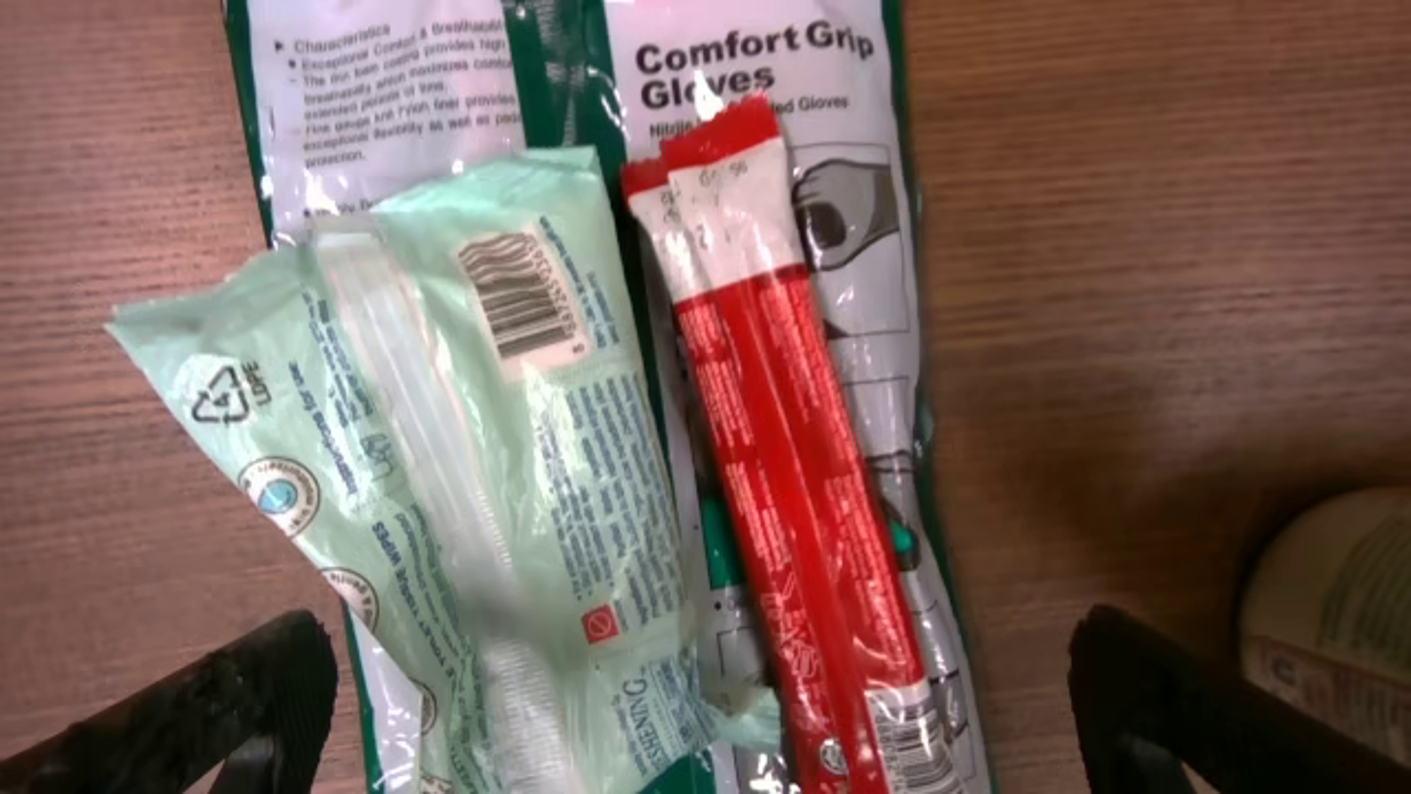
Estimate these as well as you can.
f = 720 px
Operator: If the aim is to nudge the package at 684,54 so it ends up nearer the green packet at 400,378, should the gripper contact the package on its right or left side from the camera's perspective?
Robot: right
Operator: Which way should a wrist camera swing, right or left, to re-center its view from the package to the green packet at 400,378?
Robot: left
